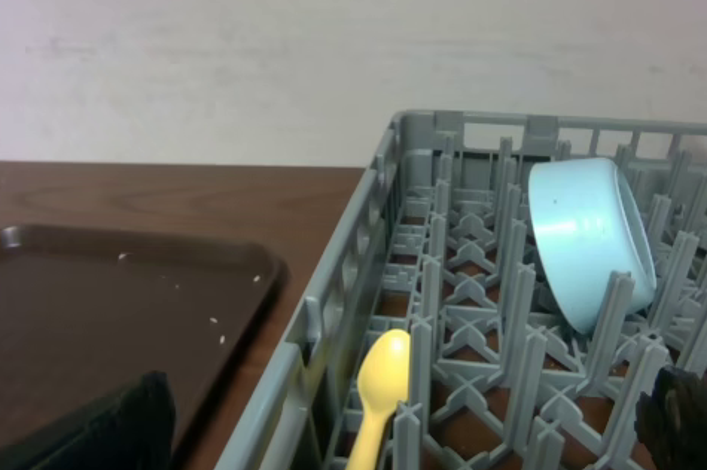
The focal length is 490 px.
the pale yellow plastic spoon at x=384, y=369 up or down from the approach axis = down
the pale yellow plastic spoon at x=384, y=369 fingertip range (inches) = 7
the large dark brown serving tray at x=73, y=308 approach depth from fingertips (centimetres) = 24
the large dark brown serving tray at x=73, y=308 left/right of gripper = left
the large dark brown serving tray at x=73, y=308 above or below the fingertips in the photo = above
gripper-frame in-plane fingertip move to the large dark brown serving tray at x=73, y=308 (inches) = left by 10, then down by 5
